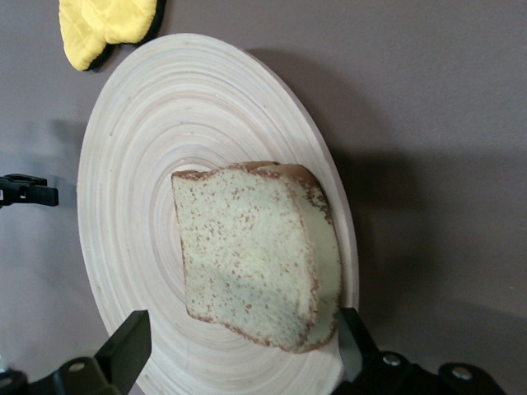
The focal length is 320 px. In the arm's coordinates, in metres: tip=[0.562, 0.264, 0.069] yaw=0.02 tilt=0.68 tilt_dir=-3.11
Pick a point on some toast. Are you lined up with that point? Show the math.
Toast: pixel (247, 263)
Spot straight below the gripper: (266, 302)
Offset right in the image ~ -0.015 m
Offset up in the image ~ 0.019 m
Image right, in the arm's axes = (cos(yaw), sin(yaw)) = (cos(0.02), sin(0.02)) = (1.000, 0.020)
Image up, in the arm's axes = (-sin(yaw), cos(yaw)) = (-0.020, 1.000)
Move = offset right * image right + offset up * image up = -0.015 * (1.000, 0.020) + 0.019 * (-0.020, 1.000) = (-0.015, 0.019) m
Goal = tip + move = (0.562, 0.264) + (-0.015, 0.019) = (0.547, 0.283) m
Length of the move = sqrt((-0.015)**2 + 0.019**2) = 0.024 m
Lined up (within 0.02 m)? 0.024 >= 0.02, so no
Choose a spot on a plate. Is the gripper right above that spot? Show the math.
Plate: pixel (141, 164)
Spot straight below the gripper: (266, 302)
Offset right in the image ~ -0.165 m
Offset up in the image ~ 0.076 m
Image right, in the arm's axes = (cos(yaw), sin(yaw)) = (cos(0.02), sin(0.02)) = (1.000, 0.020)
Image up, in the arm's axes = (-sin(yaw), cos(yaw)) = (-0.020, 1.000)
Move = offset right * image right + offset up * image up = -0.165 * (1.000, 0.020) + 0.076 * (-0.020, 1.000) = (-0.167, 0.073) m
Goal = tip + move = (0.562, 0.264) + (-0.167, 0.073) = (0.395, 0.337) m
Length of the move = sqrt((-0.167)**2 + 0.073**2) = 0.182 m
Lined up (within 0.02 m)? 0.182 >= 0.02, so no
